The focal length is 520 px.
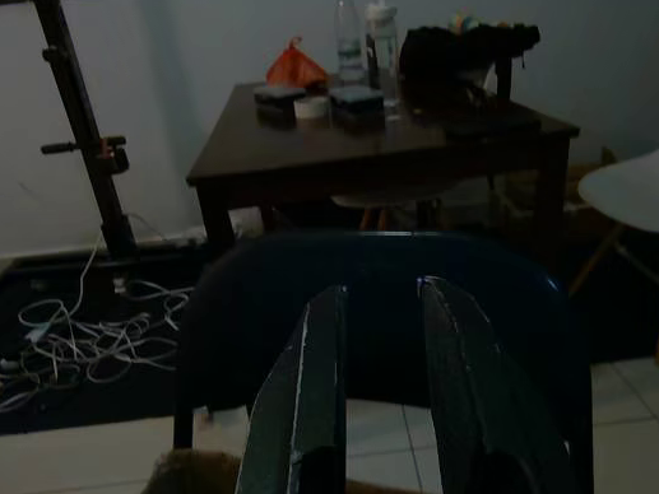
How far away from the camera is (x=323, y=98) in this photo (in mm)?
1207

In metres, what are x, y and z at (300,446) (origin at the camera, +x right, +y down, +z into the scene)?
(-0.004, 0.025, 0.067)

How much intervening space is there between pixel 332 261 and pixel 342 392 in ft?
1.51

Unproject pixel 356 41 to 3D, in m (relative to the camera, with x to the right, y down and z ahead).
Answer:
(0.078, -0.616, 1.542)

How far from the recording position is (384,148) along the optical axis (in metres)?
0.90

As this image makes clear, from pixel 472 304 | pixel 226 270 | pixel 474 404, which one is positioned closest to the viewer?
pixel 474 404

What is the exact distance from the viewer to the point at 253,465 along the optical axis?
6.8 cm

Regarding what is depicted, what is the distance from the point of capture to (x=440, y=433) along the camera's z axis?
0.287ft

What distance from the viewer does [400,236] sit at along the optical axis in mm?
523

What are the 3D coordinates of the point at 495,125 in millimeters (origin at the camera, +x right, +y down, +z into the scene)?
(294, -217, 919)

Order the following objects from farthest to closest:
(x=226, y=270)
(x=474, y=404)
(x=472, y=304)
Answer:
(x=226, y=270) → (x=472, y=304) → (x=474, y=404)

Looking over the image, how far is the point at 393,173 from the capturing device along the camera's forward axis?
89.7cm

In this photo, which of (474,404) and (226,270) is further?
(226,270)

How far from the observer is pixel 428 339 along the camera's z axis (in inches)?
3.91

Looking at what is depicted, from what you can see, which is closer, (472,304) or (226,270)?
(472,304)

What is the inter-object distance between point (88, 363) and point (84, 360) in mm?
21

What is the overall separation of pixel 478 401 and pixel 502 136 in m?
0.88

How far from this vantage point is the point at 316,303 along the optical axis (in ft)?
0.31

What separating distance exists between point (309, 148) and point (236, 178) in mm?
154

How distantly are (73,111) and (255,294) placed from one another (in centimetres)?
137.0

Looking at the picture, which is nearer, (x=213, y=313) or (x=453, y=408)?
(x=453, y=408)

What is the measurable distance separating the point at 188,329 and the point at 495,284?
0.33m

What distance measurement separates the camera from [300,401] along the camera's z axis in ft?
0.24
